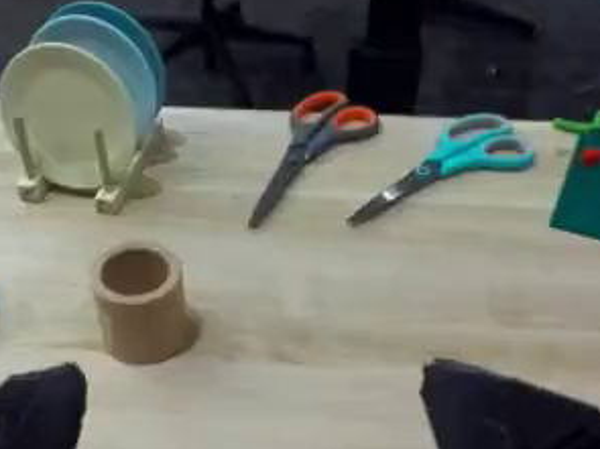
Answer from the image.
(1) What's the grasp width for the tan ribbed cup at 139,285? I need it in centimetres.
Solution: Around 5.4 centimetres, I'd say.
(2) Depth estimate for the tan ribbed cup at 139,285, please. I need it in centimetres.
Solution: 50.3 centimetres from the camera.
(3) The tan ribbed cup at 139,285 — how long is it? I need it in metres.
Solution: around 0.077 metres
